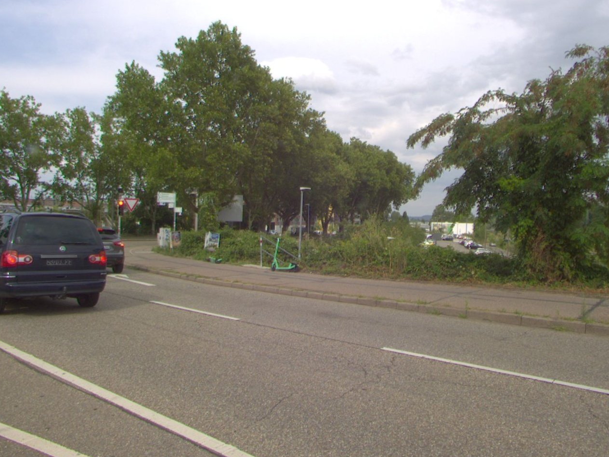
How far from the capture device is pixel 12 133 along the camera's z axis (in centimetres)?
5171

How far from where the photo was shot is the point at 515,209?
12.0 m

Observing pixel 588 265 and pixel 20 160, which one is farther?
pixel 20 160

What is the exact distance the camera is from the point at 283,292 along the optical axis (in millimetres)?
12062

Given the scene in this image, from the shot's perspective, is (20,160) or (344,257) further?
(20,160)

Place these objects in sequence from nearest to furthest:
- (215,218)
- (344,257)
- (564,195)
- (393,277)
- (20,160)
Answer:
(564,195) → (393,277) → (344,257) → (215,218) → (20,160)

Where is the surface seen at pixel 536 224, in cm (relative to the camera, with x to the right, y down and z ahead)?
(585, -10, 1167)

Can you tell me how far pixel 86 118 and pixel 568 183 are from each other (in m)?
61.9

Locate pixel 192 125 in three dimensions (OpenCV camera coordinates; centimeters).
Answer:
(-1128, -1000, 4798)

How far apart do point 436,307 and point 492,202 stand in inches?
186

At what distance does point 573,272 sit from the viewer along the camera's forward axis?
11.8 m

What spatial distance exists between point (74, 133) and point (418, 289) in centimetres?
6784

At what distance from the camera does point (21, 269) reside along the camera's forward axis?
7821mm

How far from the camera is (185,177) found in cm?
4383

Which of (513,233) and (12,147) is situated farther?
(12,147)

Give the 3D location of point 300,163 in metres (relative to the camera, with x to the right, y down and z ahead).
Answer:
(-0.47, -6.98, 52.39)

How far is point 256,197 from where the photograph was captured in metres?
57.1

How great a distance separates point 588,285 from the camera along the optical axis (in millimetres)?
11621

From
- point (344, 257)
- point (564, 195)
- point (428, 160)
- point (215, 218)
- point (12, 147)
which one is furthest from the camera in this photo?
point (12, 147)

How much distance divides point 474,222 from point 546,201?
3304mm

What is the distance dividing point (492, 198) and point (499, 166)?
33.9 inches

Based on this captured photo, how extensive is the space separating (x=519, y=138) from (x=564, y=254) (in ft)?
11.0

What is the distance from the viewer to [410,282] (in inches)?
524
